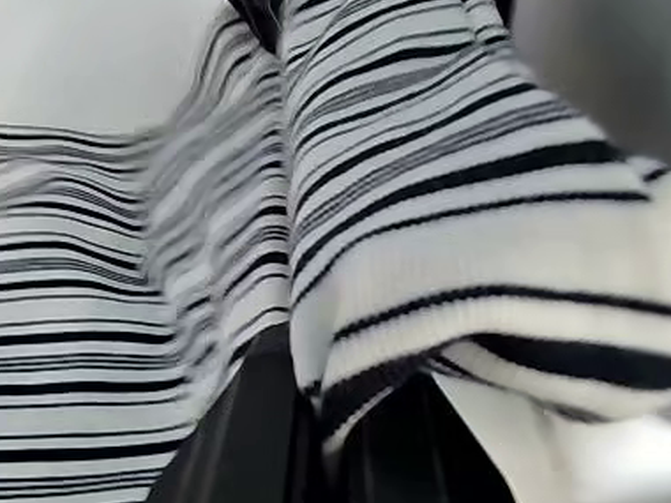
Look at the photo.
The range from the camera to the spot at (475, 364) is 6.1 cm.
Weighing the spot at (463, 45) against the spot at (376, 405) for camera distance, the nearer is the spot at (376, 405).
Between the spot at (493, 57) and the spot at (415, 205), the distance is 4.0 cm.
From the look of it, the spot at (493, 57) is 9.3 cm from the camera.
Between the spot at (355, 150) and the spot at (550, 195), the one lying at greater depth is the spot at (355, 150).
The spot at (415, 205) lies at roughly 6.9 cm from the camera.
The 3D distance between the spot at (475, 364) and the spot at (463, 45) comes to 6.2 cm.
